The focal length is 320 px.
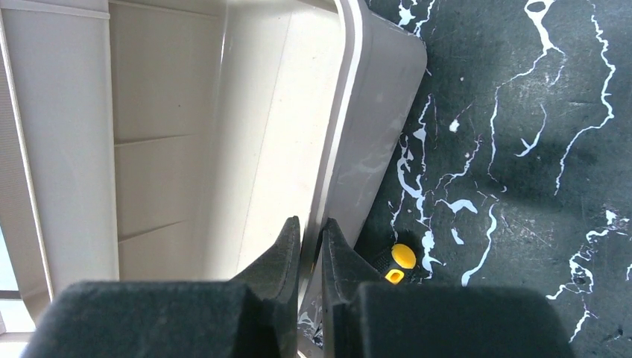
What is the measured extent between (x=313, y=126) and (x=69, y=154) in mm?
159

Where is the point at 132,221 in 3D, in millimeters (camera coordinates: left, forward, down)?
(148, 257, 32)

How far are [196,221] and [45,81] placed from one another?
0.16m

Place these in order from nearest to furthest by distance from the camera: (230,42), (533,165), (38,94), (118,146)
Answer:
(533,165) < (38,94) < (118,146) < (230,42)

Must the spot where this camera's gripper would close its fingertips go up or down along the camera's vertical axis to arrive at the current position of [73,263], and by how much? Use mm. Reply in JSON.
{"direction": "down", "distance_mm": 38}

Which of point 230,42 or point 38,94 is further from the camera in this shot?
point 230,42

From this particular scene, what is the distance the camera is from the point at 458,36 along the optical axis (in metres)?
0.17

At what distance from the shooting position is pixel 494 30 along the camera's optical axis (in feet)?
0.54

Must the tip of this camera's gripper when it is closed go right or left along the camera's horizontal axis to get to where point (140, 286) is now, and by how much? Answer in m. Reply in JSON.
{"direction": "left", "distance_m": 0.016}

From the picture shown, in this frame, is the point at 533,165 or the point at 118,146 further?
the point at 118,146

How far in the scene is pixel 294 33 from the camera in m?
0.22

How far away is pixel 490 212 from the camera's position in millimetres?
184

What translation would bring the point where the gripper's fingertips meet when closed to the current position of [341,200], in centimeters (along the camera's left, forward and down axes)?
(-1.4, 1.2, -1.0)

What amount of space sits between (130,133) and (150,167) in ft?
0.10

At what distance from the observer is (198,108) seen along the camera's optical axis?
0.27 meters

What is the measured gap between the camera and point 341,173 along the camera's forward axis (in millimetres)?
147

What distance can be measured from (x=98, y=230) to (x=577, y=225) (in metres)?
0.29

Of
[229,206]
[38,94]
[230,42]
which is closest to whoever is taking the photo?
[38,94]

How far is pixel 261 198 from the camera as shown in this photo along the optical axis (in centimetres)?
27.8

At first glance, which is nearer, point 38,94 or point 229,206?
point 38,94

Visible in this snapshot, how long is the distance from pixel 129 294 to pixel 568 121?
7.39 inches

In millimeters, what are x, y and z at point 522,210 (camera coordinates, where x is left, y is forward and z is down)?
(-112, 173, 15)

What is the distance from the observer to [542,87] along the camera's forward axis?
0.16 metres

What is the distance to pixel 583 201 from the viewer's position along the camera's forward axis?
155 mm

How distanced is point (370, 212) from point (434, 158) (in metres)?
0.06

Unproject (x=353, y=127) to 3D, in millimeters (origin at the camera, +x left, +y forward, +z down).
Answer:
(-16, 139, -23)

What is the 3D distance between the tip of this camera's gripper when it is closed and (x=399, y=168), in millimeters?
92
